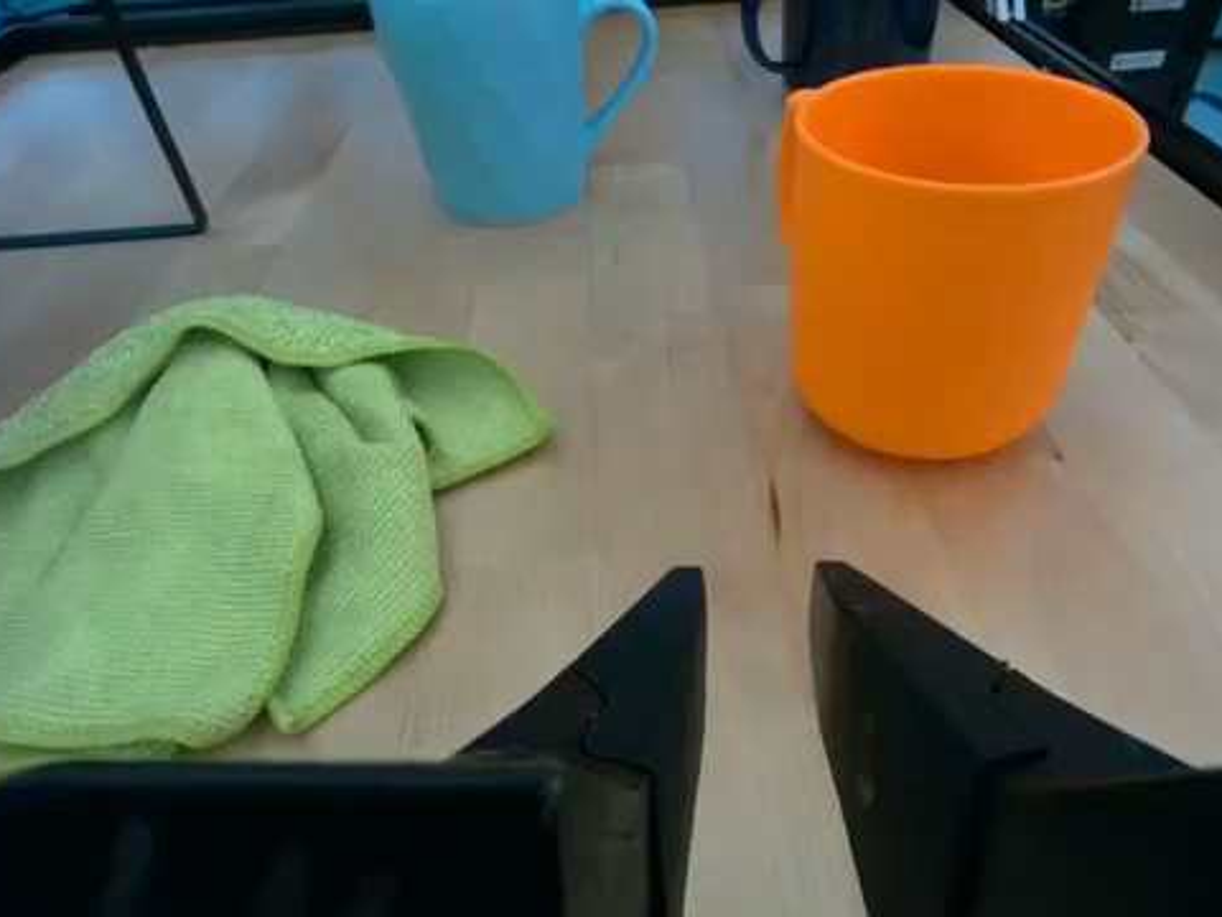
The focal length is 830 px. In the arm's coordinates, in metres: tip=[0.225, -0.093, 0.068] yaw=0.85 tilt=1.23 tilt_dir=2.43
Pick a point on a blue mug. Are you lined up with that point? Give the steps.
Blue mug: at (482, 54)
Spot straight below the gripper: (722, 879)
Error right in the image ≈ -0.085 m
Error up in the image ≈ 0.280 m
Image right, in the arm's axes = (cos(yaw), sin(yaw)) = (cos(0.85), sin(0.85)) = (0.660, 0.751)
Image up, in the arm's axes = (-sin(yaw), cos(yaw)) = (-0.751, 0.660)
Move = error right × image right + error up × image up = -0.085 × (0.660, 0.751) + 0.280 × (-0.751, 0.660) = (-0.266, 0.121) m
New position = tip + move = (0.225, -0.093) + (-0.266, 0.121) = (-0.041, 0.028) m
Length of the move = √((-0.266)² + 0.121²) = 0.292 m
Lined up (within 0.02 m)? 0.292 ≥ 0.02, so no
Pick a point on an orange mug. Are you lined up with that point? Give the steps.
Orange mug: at (955, 166)
Spot straight below the gripper: (722, 879)
Error right in the image ≈ 0.075 m
Error up in the image ≈ 0.177 m
Image right, in the arm's axes = (cos(yaw), sin(yaw)) = (cos(0.85), sin(0.85)) = (0.660, 0.751)
Image up, in the arm's axes = (-sin(yaw), cos(yaw)) = (-0.751, 0.660)
Move = error right × image right + error up × image up = 0.075 × (0.660, 0.751) + 0.177 × (-0.751, 0.660) = (-0.083, 0.173) m
New position = tip + move = (0.225, -0.093) + (-0.083, 0.173) = (0.142, 0.080) m
Length of the move = √((-0.083)² + 0.173²) = 0.192 m
Lined up (within 0.02 m)? 0.192 ≥ 0.02, so no
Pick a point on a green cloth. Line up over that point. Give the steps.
Green cloth: at (141, 574)
Spot straight below the gripper: (722, 879)
Error right in the image ≈ -0.138 m
Error up in the image ≈ 0.062 m
Image right, in the arm's axes = (cos(yaw), sin(yaw)) = (cos(0.85), sin(0.85)) = (0.660, 0.751)
Image up, in the arm's axes = (-sin(yaw), cos(yaw)) = (-0.751, 0.660)
Move = error right × image right + error up × image up = -0.138 × (0.660, 0.751) + 0.062 × (-0.751, 0.660) = (-0.138, -0.063) m
New position = tip + move = (0.225, -0.093) + (-0.138, -0.063) = (0.087, -0.156) m
Length of the move = √((-0.138)² + (-0.063)²) = 0.152 m
Lined up before the move (within 0.02 m)? 0.152 ≥ 0.02, so no
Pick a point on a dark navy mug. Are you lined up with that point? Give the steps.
Dark navy mug: at (849, 36)
Spot straight below the gripper: (722, 879)
Error right in the image ≈ 0.088 m
Error up in the image ≈ 0.434 m
Image right, in the arm's axes = (cos(yaw), sin(yaw)) = (cos(0.85), sin(0.85)) = (0.660, 0.751)
Image up, in the arm's axes = (-sin(yaw), cos(yaw)) = (-0.751, 0.660)
Move = error right × image right + error up × image up = 0.088 × (0.660, 0.751) + 0.434 × (-0.751, 0.660) = (-0.268, 0.353) m
New position = tip + move = (0.225, -0.093) + (-0.268, 0.353) = (-0.043, 0.260) m
Length of the move = √((-0.268)² + 0.353²) = 0.443 m
Lined up (within 0.02 m)? 0.443 ≥ 0.02, so no
